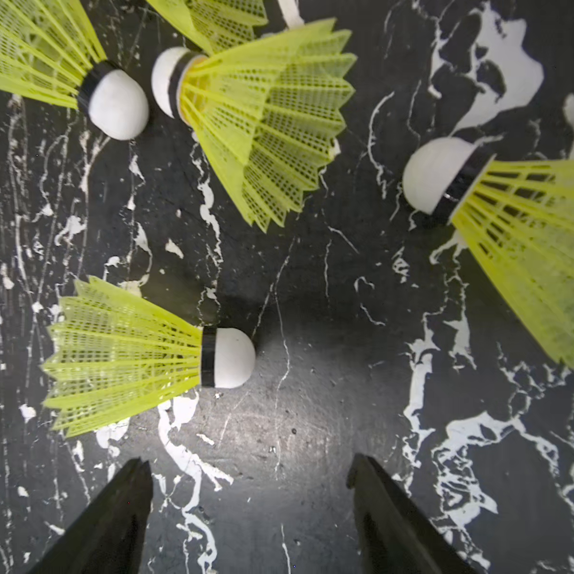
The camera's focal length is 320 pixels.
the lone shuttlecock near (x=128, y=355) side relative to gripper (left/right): left
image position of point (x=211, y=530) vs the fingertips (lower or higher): lower
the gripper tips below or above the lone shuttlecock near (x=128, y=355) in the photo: below
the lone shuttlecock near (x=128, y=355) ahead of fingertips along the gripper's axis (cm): 4.6
